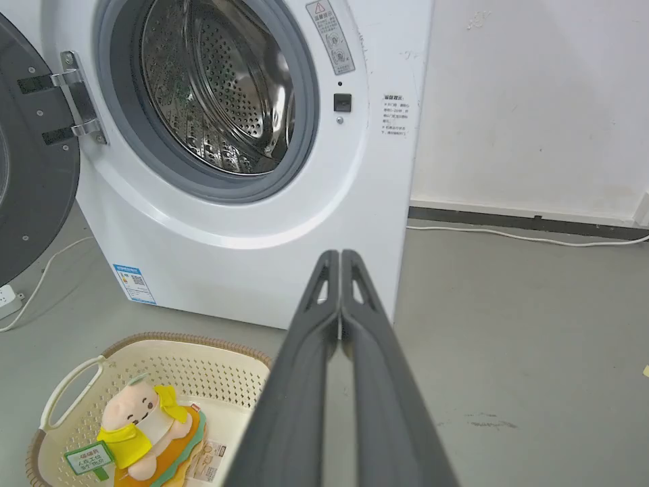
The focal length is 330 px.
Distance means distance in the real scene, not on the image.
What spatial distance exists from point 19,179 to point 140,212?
172mm

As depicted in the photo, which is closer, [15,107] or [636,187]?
[15,107]

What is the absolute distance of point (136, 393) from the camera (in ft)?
1.509

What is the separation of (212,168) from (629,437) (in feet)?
2.762

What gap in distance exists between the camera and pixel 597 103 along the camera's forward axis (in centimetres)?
76.3

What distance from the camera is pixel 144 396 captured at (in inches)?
18.27

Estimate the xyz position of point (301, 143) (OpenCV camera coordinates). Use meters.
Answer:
(-0.032, -0.140, 0.462)

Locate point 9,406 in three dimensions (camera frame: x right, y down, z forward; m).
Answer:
(-0.597, 0.310, 0.613)

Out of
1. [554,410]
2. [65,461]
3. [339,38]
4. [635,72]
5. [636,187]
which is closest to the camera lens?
[339,38]

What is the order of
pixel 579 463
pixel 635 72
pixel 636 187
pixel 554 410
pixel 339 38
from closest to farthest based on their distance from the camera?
1. pixel 339 38
2. pixel 579 463
3. pixel 554 410
4. pixel 635 72
5. pixel 636 187

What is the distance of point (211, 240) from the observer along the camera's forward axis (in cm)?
60.0

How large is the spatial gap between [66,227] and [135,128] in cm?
84.9

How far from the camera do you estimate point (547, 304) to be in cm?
76.0

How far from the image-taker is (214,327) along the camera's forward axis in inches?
29.04

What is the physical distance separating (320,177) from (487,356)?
1.636ft

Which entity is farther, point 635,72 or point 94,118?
point 635,72

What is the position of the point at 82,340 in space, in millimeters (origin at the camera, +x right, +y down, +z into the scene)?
(-536, 215, 734)

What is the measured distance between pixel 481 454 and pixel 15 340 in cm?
99.0

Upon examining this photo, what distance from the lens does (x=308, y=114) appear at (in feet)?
1.433

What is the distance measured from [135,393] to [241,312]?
10.18 inches

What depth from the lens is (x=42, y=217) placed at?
1.677ft

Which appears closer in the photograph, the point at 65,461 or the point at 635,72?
the point at 65,461

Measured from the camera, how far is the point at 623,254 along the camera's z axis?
0.883 m
